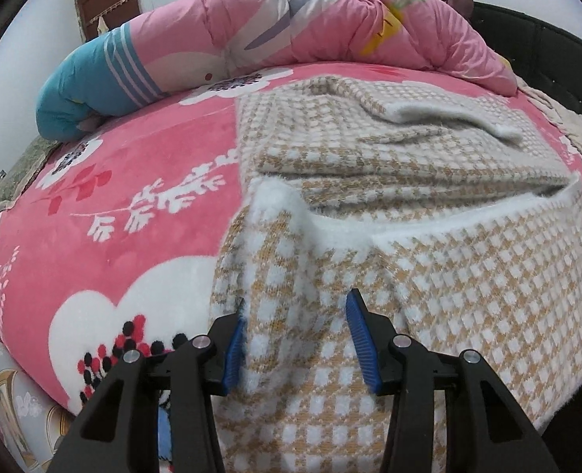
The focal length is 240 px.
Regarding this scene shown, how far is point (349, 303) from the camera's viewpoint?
0.105 meters

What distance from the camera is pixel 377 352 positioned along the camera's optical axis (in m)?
0.072

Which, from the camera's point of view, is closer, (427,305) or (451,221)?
(427,305)

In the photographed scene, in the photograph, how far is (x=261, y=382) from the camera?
0.086 m

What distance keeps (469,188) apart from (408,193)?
5.4cm

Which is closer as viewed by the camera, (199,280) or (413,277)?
(413,277)

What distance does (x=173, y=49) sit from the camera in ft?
1.180

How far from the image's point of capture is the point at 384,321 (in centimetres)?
8.8

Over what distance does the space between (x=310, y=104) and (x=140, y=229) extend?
0.185m

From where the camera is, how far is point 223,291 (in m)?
0.107

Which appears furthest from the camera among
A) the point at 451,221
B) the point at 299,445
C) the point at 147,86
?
the point at 147,86

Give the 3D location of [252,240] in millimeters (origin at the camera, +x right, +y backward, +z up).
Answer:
(-18, -110, -2)

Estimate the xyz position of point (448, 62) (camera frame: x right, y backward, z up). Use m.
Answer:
(0.449, -0.455, 0.509)

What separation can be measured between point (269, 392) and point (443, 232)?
0.126 meters

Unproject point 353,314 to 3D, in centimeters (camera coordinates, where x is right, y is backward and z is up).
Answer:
(2.7, -9.9, -3.4)

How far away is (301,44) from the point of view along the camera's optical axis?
0.445 meters

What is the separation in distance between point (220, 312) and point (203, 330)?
0.025 meters

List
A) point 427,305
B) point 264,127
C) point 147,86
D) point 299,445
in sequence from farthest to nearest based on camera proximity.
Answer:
1. point 147,86
2. point 264,127
3. point 427,305
4. point 299,445

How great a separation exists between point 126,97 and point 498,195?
69.1 cm

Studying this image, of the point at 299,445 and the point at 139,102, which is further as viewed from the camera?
the point at 139,102

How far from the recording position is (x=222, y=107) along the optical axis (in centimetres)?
33.9

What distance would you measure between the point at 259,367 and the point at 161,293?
0.084 m

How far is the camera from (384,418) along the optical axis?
0.075 meters
